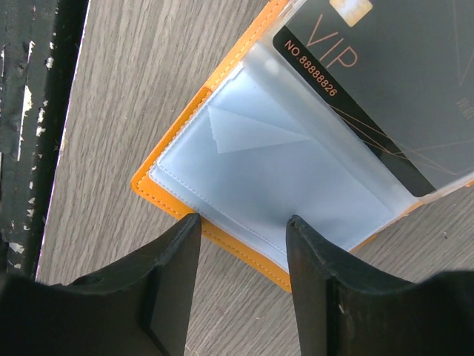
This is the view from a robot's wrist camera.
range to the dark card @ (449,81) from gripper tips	9.8 centimetres.
